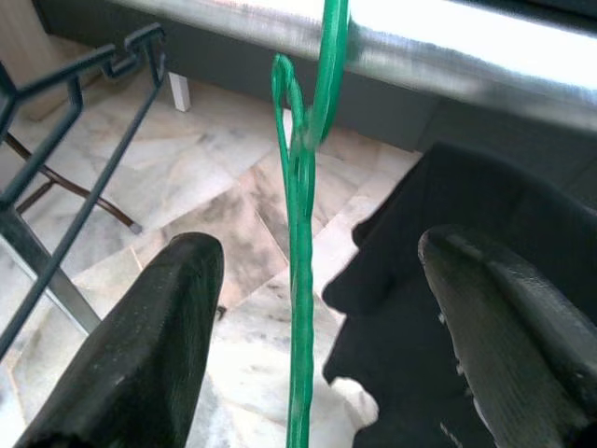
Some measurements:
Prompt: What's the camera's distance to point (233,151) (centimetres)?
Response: 120.2 centimetres

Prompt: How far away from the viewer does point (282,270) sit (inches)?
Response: 38.4 inches

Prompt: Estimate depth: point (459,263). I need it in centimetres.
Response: 8.3 centimetres

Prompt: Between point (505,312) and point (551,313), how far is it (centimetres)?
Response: 0.8 centimetres

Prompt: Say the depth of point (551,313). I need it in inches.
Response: 2.4 inches

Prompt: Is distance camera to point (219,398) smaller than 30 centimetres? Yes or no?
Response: no

